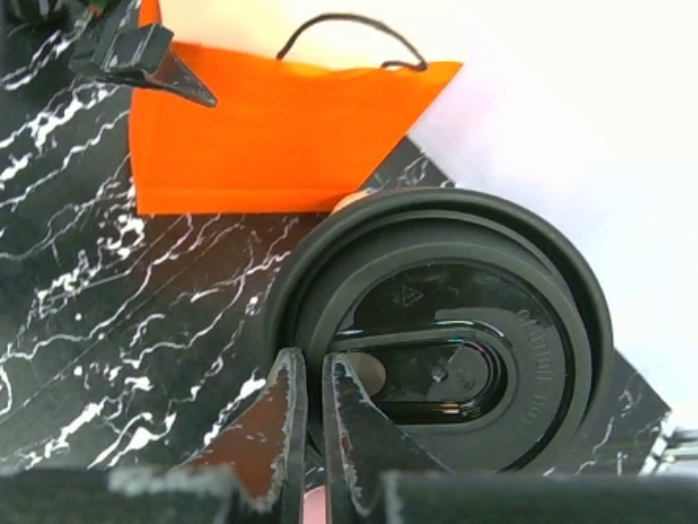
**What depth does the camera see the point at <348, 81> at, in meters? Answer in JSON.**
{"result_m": 0.42}

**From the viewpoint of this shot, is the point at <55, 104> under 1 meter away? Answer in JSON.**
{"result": true}

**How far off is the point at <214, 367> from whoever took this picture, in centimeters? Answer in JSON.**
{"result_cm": 57}

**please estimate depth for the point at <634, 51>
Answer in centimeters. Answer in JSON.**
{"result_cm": 51}

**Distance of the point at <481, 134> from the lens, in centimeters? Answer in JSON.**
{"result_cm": 67}

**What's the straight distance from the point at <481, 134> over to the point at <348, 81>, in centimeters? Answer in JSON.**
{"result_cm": 29}

